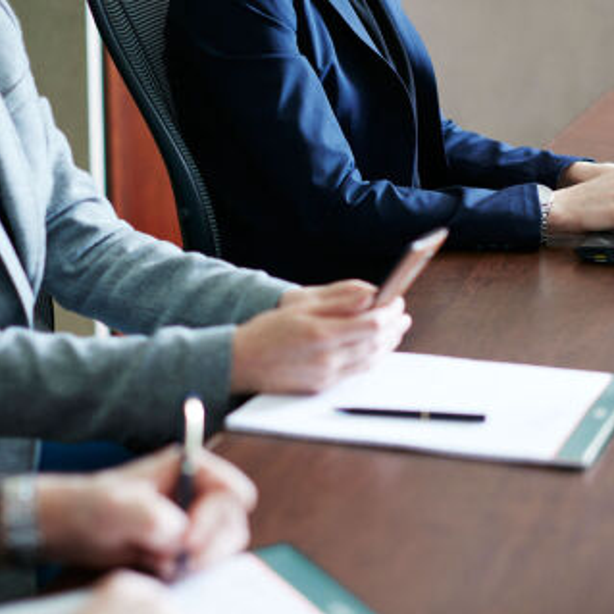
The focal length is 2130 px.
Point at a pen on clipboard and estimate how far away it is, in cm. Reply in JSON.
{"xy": [189, 464], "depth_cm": 132.5}
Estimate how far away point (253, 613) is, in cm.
124.0
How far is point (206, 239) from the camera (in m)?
1.999
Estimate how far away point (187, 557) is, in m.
1.278
